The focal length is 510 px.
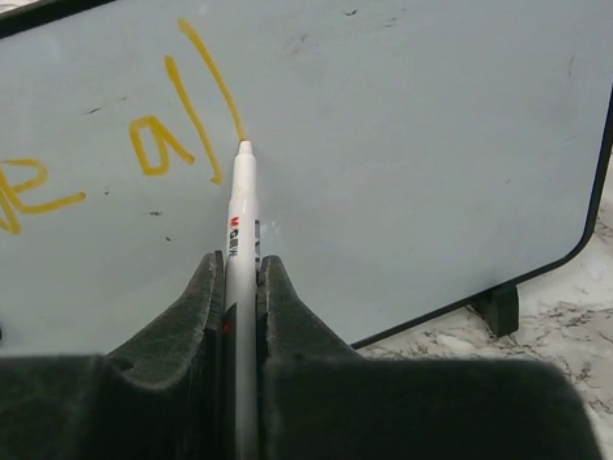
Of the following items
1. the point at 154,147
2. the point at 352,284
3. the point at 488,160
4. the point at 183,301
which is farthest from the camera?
the point at 352,284

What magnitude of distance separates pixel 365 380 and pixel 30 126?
0.496ft

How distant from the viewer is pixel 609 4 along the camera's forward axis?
193mm

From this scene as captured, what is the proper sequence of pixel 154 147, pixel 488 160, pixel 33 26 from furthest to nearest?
pixel 488 160 → pixel 154 147 → pixel 33 26

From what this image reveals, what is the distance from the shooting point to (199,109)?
0.165 m

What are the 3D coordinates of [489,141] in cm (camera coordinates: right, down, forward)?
(7.6, -3.7, 21.6)

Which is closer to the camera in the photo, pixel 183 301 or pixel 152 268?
pixel 183 301

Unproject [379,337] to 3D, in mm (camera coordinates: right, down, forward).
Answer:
(39, 58, 285)

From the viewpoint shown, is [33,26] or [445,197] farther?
[445,197]

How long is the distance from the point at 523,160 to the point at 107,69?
175 mm

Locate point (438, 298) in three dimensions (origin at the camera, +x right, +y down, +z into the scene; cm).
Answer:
(6.9, 3.6, 27.8)

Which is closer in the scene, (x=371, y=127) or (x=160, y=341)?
(x=160, y=341)

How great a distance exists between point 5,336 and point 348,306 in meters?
0.153

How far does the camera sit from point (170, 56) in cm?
15.2

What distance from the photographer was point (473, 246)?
25.7 cm

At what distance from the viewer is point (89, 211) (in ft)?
0.574

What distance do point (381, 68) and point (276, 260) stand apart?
0.081m

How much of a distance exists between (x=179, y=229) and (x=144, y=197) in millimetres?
20

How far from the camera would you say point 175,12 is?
0.144 metres

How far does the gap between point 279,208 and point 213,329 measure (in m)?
0.112

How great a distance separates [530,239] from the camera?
26.4cm

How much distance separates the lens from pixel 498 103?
0.205 m

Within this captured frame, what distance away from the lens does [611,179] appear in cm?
34.4
